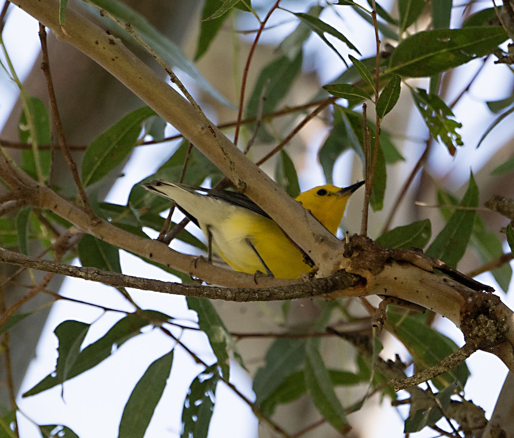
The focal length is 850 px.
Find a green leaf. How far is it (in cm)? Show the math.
Pixel: (103, 346)
Endpoints: (22, 396), (157, 311)
Apparent size = sqrt((157 - 22)^2 + (396 - 311)^2) = 160 px
Actual size: about 9.9 cm
Depth = focal length * actual size / apparent size = 850 * 9.9 / 160 = 52.6 cm
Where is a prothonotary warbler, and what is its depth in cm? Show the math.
Pixel: (254, 225)
Endpoints: (144, 186), (334, 233)
Apparent size = sqrt((334 - 144)^2 + (233 - 186)^2) = 196 px
Actual size: about 13.3 cm
Depth = focal length * actual size / apparent size = 850 * 13.3 / 196 = 57.7 cm
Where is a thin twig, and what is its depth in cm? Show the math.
Pixel: (59, 123)
Endpoints: (39, 25), (91, 217)
Apparent size = sqrt((91 - 39)^2 + (217 - 25)^2) = 199 px
Actual size: about 10.0 cm
Depth = focal length * actual size / apparent size = 850 * 10.0 / 199 = 42.7 cm
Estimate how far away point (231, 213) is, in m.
0.581
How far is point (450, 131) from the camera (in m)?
0.486
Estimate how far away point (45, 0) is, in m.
0.389
